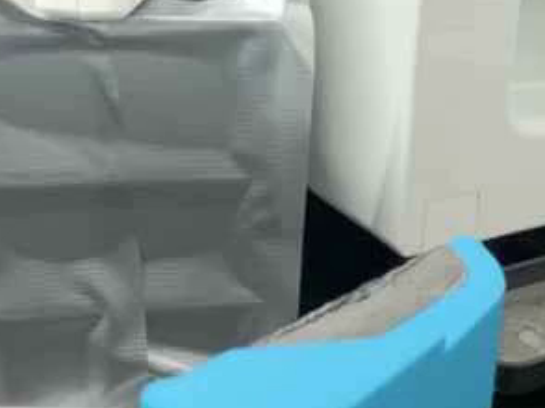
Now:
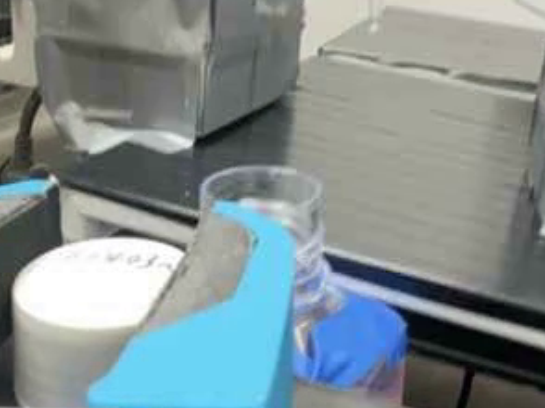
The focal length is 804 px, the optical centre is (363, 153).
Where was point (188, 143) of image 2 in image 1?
out of view
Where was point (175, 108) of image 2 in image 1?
out of view
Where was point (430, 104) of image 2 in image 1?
out of view
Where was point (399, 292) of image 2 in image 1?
out of view
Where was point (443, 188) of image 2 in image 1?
out of view
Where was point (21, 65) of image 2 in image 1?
out of view
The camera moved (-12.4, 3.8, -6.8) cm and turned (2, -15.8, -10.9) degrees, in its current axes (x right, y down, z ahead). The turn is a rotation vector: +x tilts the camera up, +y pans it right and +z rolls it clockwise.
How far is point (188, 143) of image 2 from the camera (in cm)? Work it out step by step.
Match in image 1: out of view, so can't triangulate
Estimated depth ≈ 35.2 cm
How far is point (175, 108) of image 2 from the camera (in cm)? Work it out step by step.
Match in image 1: out of view, so can't triangulate
Estimated depth ≈ 35.1 cm
